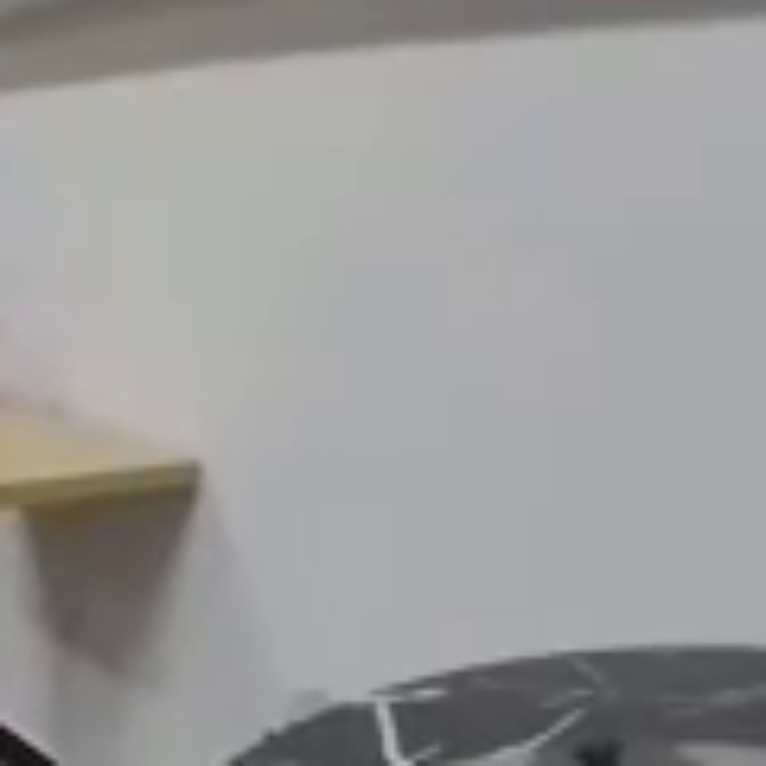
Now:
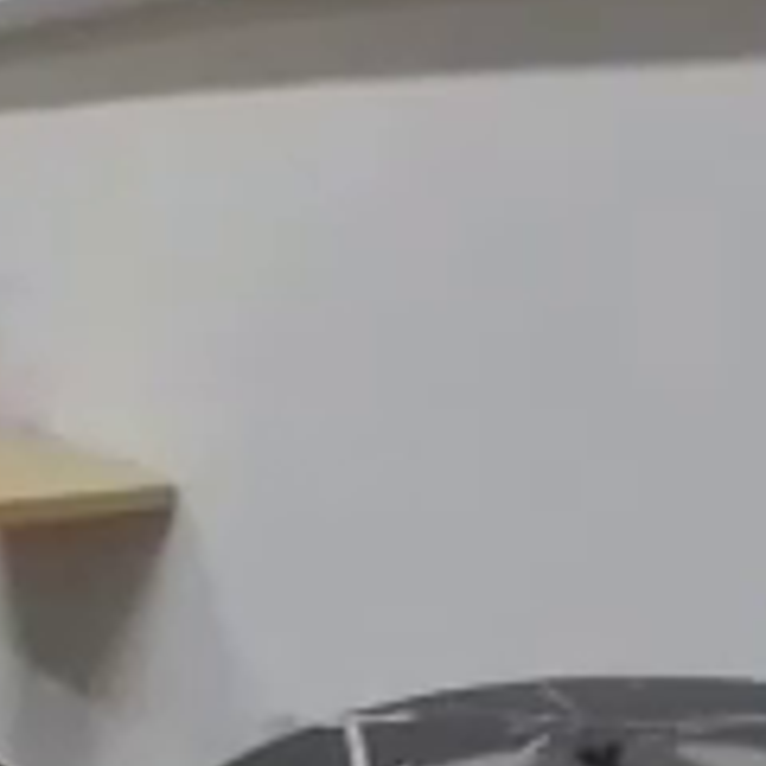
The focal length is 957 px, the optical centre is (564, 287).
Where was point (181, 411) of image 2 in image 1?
[201, 386]
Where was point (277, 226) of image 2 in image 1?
[295, 197]
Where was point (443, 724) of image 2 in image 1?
[473, 700]
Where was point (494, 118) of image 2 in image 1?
[513, 81]
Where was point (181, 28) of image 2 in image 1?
[193, 0]
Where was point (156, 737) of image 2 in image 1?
[187, 715]
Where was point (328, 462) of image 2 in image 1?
[352, 435]
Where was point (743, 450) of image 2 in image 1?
out of view
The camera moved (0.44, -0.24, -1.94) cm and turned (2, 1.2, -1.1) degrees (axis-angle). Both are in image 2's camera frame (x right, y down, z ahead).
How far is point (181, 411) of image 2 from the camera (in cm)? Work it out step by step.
Match in image 1: (201, 386)
Lens distortion: too large to triangulate
Depth ≈ 136.2 cm
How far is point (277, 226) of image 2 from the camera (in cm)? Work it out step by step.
Match in image 1: (295, 197)
Lens distortion: small
With the camera's turn undone = (295, 197) rotated by (-2, -1.2, 1.1) degrees = (275, 225)
Disparity in x = 275 − 277 = -2 px, too small to triangulate
Depth ≈ 129.7 cm
